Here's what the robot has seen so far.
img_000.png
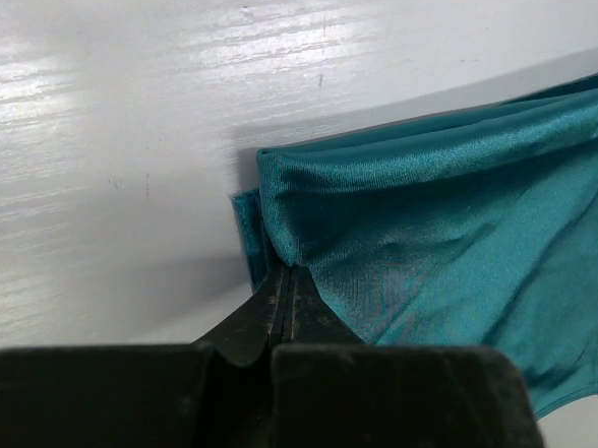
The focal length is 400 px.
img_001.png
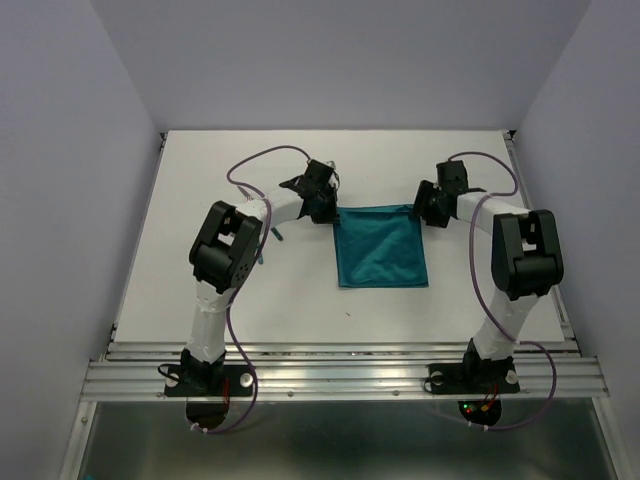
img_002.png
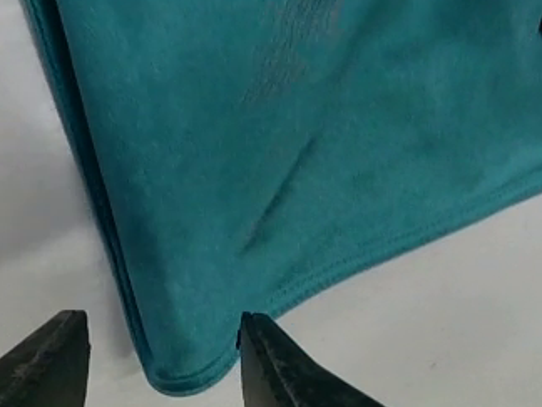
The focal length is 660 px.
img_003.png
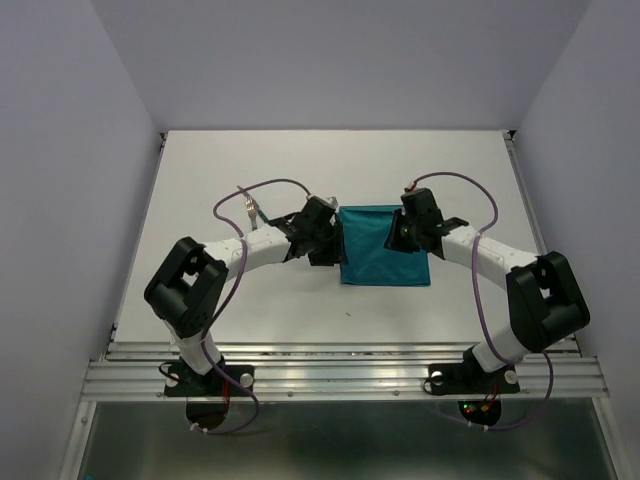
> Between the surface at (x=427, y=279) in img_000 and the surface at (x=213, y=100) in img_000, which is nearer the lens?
It looks like the surface at (x=213, y=100) in img_000 is nearer.
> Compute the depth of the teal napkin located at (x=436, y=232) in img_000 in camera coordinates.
Looks like 18.5 cm.
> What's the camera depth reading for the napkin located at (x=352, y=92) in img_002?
It's about 21.3 cm away.
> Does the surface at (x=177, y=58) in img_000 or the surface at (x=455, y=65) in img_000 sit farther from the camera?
Farther: the surface at (x=455, y=65) in img_000
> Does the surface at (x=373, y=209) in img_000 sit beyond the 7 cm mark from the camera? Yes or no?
yes
